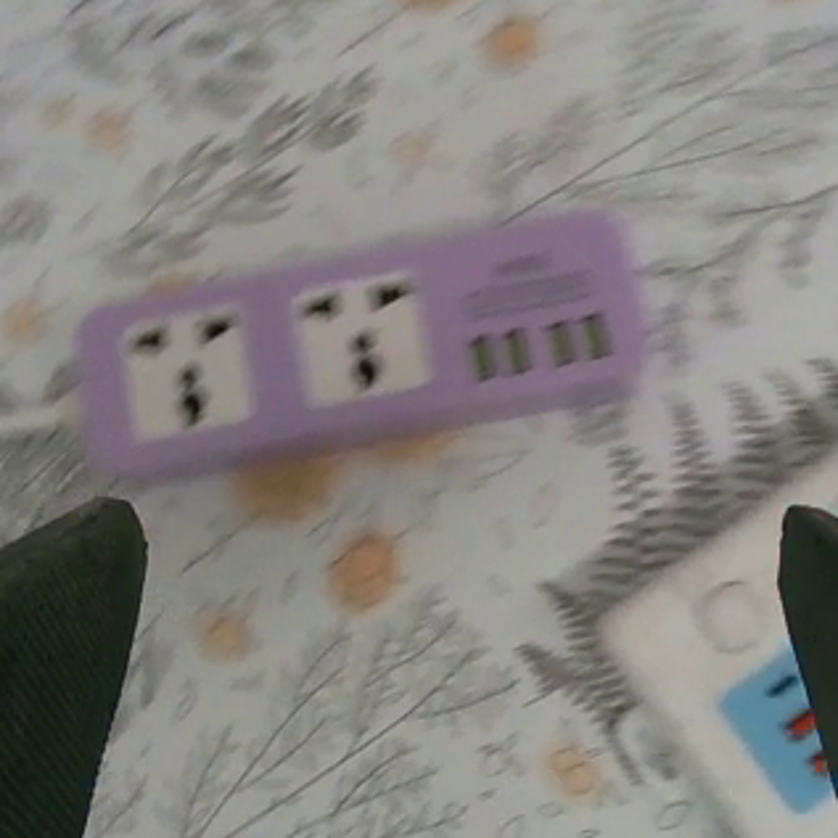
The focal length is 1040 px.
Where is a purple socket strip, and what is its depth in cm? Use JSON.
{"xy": [495, 323], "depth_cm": 28.6}
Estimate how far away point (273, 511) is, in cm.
31.0
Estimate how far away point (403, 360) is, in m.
0.29
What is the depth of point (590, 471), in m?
0.31
